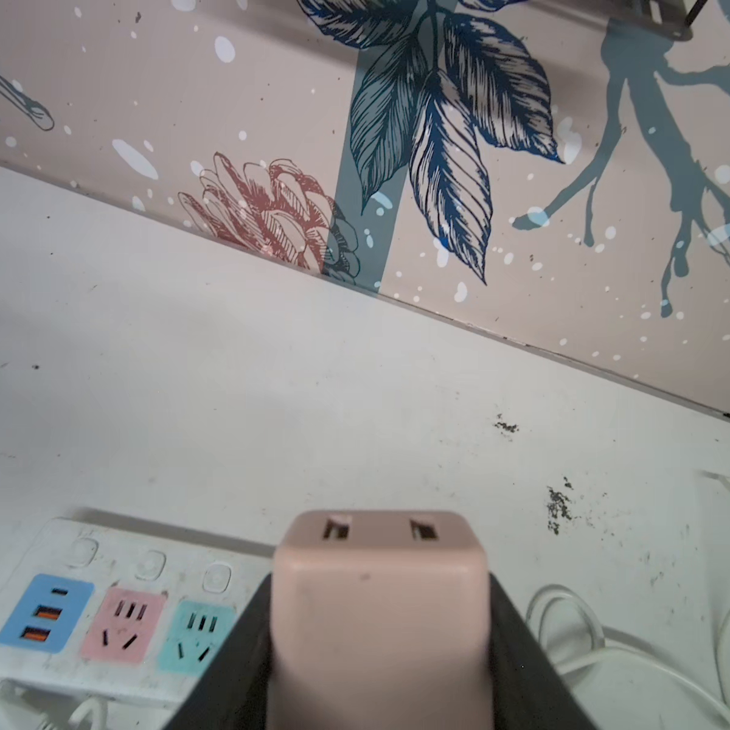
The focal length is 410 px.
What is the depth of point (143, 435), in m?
0.348
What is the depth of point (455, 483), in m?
0.391
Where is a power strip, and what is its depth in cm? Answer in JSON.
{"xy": [112, 614], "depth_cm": 23.8}
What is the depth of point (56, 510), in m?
0.295
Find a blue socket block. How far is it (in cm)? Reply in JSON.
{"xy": [43, 619], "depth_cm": 22.9}
